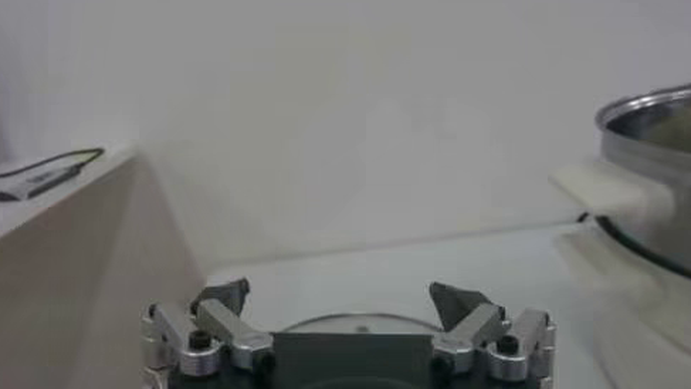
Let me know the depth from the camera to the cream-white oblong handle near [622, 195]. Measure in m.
I'd estimate 0.286 metres.
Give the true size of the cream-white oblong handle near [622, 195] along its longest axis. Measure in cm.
My estimate is 7.6 centimetres.
